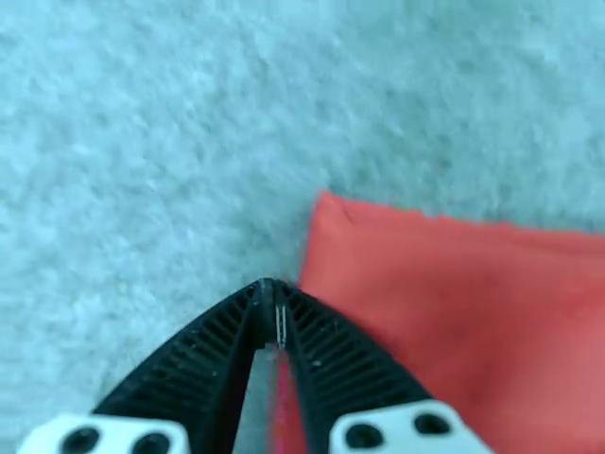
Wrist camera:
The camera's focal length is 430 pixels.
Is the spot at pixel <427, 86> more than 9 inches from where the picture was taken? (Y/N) N
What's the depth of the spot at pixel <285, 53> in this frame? ~4.5 inches
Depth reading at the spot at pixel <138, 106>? ~4.3 inches
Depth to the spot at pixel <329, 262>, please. ~4.6 inches
